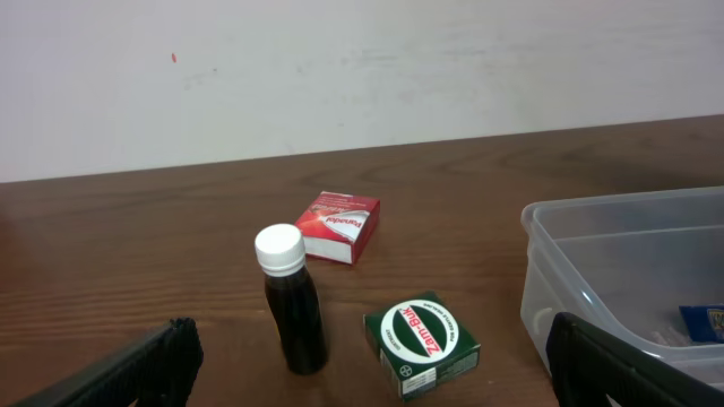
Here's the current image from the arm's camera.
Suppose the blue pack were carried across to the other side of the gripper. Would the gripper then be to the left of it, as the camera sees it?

no

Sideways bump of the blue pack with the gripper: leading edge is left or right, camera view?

right

